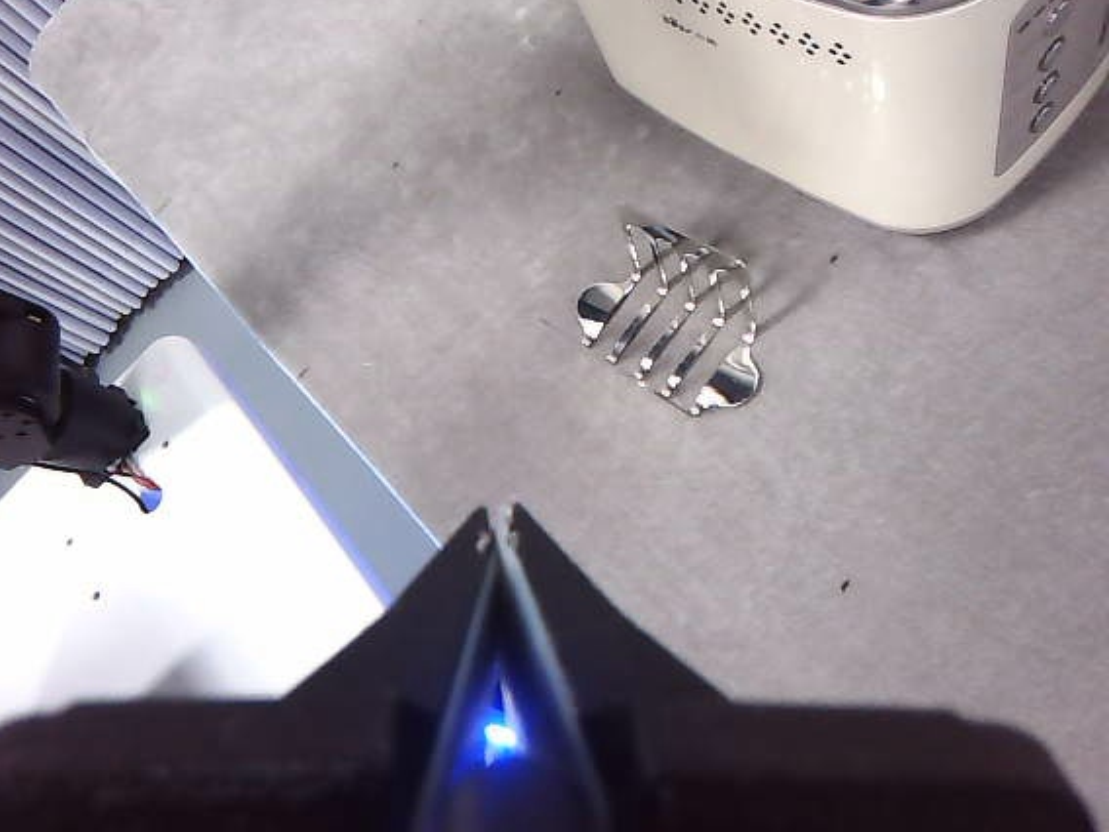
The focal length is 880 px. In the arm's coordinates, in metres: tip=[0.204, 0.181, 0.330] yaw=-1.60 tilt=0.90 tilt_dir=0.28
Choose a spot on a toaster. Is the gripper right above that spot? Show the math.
Toaster: pixel (895, 51)
Spot straight below the gripper: (750, 736)
Error right in the image ≈ 0.091 m
Error up in the image ≈ 0.211 m
Image right, in the arm's axes = (cos(yaw), sin(yaw)) = (cos(-1.60), sin(-1.60)) = (-0.029, -1.000)
Image up, in the arm's axes = (-sin(yaw), cos(yaw)) = (1.000, -0.029)
Move = error right × image right + error up × image up = 0.091 × (-0.029, -1.000) + 0.211 × (1.000, -0.029) = (0.208, -0.097) m
Goal = tip + move = (0.204, 0.181) + (0.208, -0.097) = (0.412, 0.084) m
Length of the move = √(0.208² + (-0.097)²) = 0.230 m
Lined up (within 0.02 m)? 0.230 ≥ 0.02, so no
